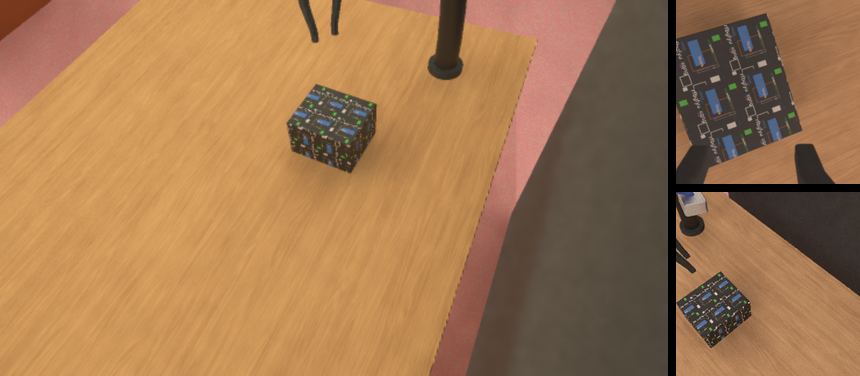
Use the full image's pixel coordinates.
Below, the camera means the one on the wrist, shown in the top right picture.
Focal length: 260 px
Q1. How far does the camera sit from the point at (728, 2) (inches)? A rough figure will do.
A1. 16

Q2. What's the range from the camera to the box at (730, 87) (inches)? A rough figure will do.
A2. 12

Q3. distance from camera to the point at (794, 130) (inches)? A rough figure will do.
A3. 13

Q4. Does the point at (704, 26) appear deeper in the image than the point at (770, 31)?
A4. yes

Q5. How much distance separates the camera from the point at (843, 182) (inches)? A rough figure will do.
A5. 19

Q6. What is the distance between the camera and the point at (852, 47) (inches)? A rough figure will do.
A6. 18

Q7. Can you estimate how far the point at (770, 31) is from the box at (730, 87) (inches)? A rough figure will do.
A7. 3

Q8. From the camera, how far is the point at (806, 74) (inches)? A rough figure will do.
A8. 17

